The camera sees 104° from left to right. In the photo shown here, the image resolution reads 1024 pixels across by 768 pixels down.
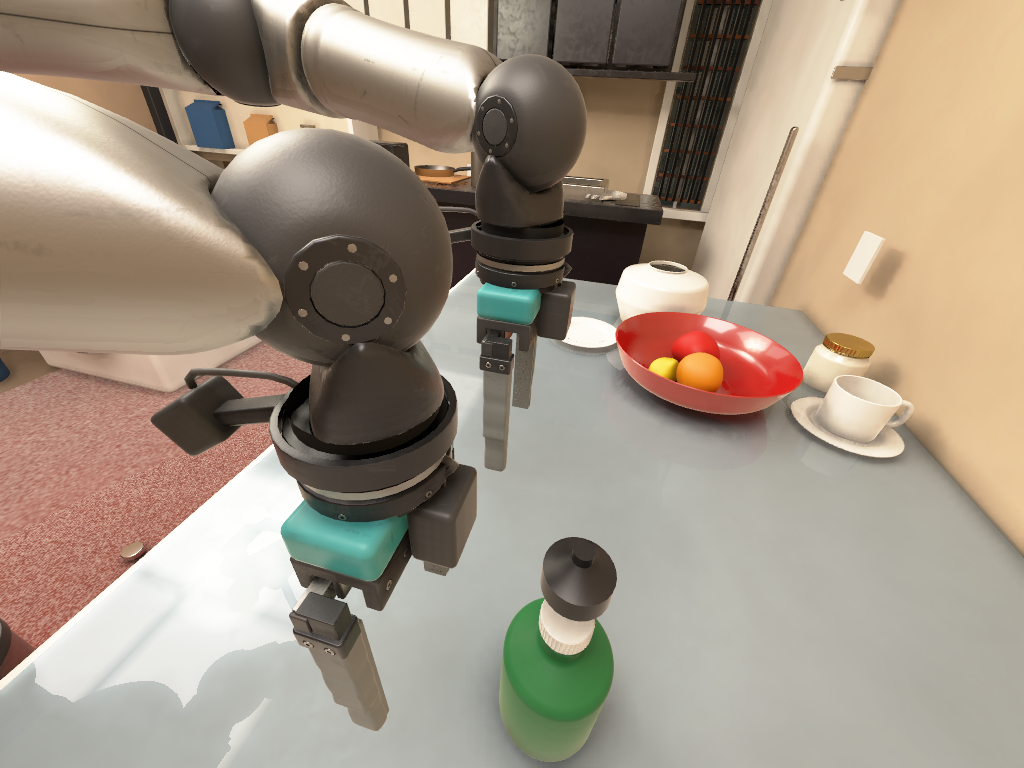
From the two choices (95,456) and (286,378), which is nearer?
(286,378)

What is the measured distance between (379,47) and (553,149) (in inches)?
5.43

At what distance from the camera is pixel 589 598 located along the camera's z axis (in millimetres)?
242

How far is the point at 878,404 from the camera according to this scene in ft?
2.220

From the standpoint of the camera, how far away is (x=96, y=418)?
1.850 meters

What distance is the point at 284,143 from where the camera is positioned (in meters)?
0.097

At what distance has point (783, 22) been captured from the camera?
1.680m

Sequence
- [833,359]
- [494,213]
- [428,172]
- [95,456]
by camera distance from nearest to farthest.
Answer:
[494,213], [833,359], [95,456], [428,172]

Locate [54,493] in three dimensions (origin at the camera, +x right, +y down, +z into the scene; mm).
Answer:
(-1715, 410, 1493)

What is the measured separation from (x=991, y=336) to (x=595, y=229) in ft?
5.505

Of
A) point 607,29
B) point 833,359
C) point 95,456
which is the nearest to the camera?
point 833,359

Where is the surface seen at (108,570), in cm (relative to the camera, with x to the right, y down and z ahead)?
(-127.9, 59.1, 126.3)

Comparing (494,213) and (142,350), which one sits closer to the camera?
(142,350)

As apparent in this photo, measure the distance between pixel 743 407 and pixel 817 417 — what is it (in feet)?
0.638

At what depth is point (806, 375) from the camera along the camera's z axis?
889mm

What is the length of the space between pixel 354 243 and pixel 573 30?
247.7 centimetres

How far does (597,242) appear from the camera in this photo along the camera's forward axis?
2.144 metres

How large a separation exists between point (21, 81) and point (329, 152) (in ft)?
0.196

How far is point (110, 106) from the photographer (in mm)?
2555

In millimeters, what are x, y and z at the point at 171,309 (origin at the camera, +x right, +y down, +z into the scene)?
(-77, -17, 90)

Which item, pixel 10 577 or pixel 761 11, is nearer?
pixel 10 577

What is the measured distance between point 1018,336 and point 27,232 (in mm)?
1009

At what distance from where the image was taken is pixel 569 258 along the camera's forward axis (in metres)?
2.226
